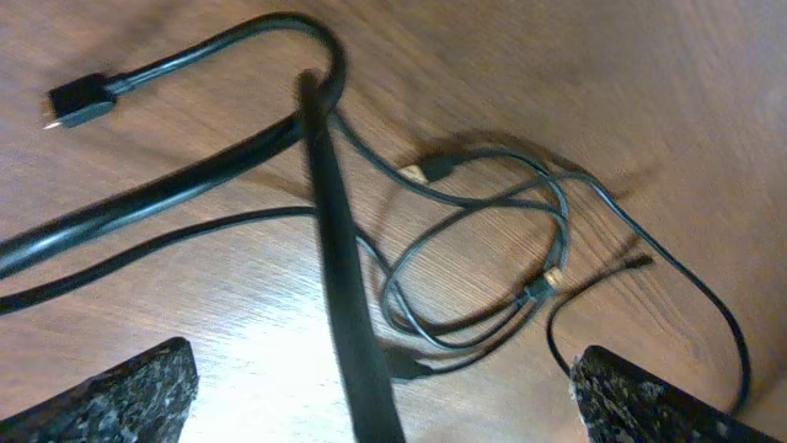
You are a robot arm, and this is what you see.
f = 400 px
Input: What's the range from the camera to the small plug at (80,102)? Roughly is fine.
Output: Roughly 0.15 meters.
